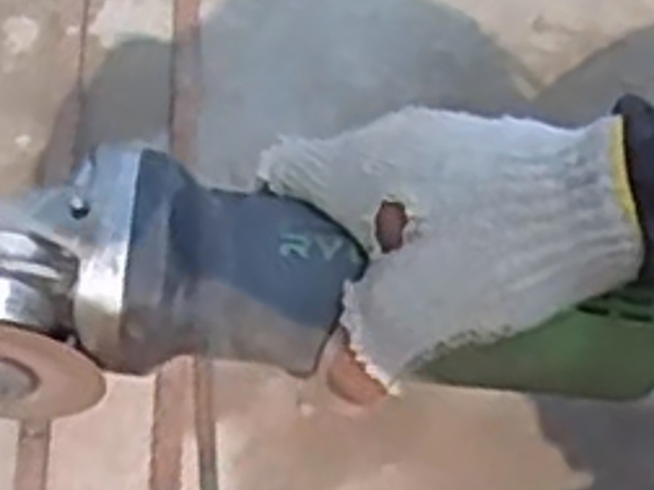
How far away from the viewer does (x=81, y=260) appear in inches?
19.70

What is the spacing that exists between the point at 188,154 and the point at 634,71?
24.8cm

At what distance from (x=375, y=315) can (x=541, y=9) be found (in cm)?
38.2

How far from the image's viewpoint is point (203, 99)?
0.77 meters

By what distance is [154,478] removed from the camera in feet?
2.04

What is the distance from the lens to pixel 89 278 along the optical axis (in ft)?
1.65

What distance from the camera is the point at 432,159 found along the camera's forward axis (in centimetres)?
50.8

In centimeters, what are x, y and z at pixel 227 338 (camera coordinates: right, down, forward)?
(-3.6, 3.4, 52.8)

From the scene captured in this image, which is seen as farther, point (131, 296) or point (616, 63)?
point (616, 63)

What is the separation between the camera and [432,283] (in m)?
0.49

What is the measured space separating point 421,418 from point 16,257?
0.750 ft

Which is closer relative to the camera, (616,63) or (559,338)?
(559,338)

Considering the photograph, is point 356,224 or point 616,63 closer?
point 356,224

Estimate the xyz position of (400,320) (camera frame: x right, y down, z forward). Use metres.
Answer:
(0.024, 0.025, 0.495)

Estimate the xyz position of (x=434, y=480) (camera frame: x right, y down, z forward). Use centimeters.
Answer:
(4.6, 10.2, 64.8)

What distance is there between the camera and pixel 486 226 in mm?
490

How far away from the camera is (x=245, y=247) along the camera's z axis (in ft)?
1.72

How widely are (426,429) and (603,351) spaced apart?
131mm

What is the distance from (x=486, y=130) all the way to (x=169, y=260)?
0.396ft

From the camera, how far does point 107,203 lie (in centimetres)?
50.7

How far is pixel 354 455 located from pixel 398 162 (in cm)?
18.1
